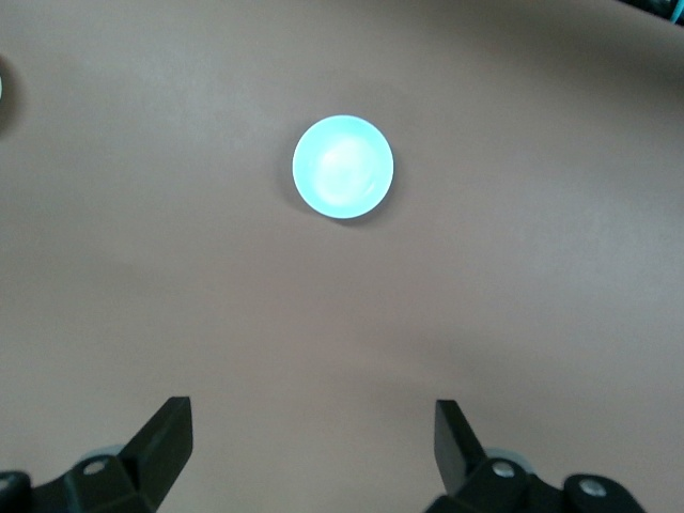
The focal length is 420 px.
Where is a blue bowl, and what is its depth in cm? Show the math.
Position in the image: (342, 167)
Edges: (343, 115), (343, 218)
Span in pixels = 218 - 115 = 103 px
Real span: about 12.4 cm
Distance = focal length * real span / span in pixels = 420 * 12.4 / 103 = 50.6 cm
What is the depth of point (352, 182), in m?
0.532
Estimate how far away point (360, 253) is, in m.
0.551
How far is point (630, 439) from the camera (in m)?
0.579
